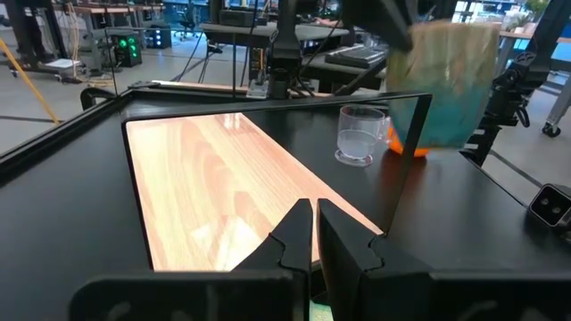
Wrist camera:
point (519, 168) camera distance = 2.504 metres.
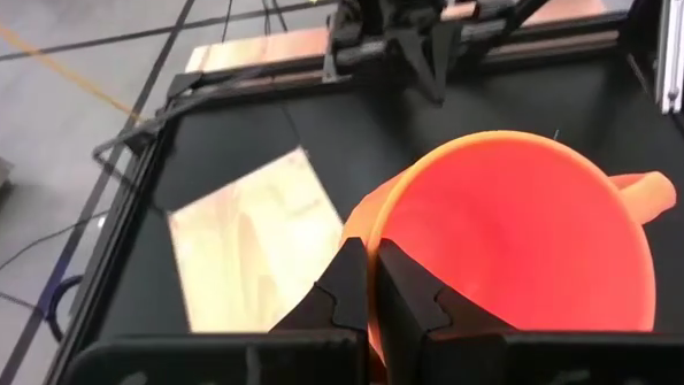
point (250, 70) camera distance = 0.666 metres.
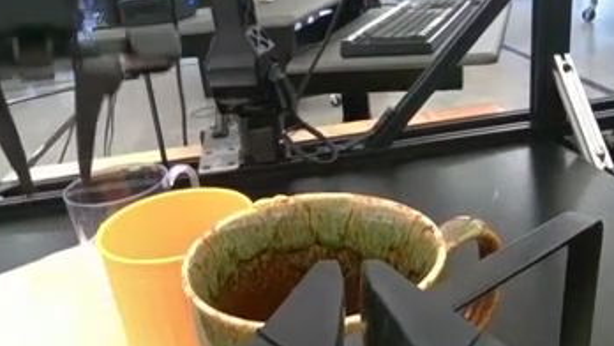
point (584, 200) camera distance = 0.560 metres.
